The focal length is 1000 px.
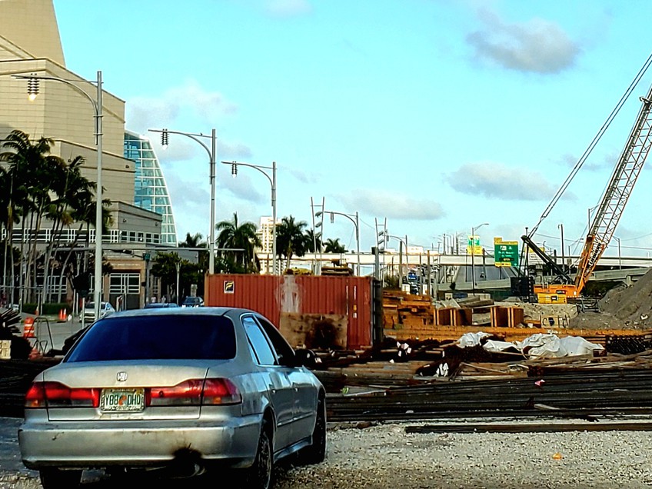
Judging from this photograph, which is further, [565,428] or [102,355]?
[565,428]

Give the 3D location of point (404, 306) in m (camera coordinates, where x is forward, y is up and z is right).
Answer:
(42.63, -2.63, 3.32)

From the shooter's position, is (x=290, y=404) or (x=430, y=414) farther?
(x=430, y=414)

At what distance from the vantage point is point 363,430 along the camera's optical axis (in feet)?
41.7

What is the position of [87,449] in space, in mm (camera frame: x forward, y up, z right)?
(7072, -1451, -1691)

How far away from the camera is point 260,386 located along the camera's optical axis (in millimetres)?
7788

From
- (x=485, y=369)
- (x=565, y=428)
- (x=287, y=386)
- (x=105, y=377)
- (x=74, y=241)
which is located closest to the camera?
(x=105, y=377)

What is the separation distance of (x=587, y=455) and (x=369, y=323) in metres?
21.5

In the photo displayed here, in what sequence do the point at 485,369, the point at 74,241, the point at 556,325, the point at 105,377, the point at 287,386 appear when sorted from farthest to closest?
the point at 74,241 > the point at 556,325 > the point at 485,369 > the point at 287,386 > the point at 105,377

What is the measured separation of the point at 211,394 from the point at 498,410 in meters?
7.13

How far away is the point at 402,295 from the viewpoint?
146 feet

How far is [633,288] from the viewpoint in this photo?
6074 centimetres

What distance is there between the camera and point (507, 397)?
13801 millimetres

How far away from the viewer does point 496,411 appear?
13.4m

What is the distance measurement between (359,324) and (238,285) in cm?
406

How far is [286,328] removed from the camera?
31.1 metres

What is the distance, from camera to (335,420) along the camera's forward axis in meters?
13.5

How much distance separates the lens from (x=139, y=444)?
7.02 m

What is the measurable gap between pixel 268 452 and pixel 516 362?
630 inches

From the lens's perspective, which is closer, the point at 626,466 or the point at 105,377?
the point at 105,377

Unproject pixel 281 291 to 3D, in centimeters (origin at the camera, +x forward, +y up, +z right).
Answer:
(3160, -147, -142)

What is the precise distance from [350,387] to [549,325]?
34.3 m

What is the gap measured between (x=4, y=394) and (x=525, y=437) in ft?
26.5
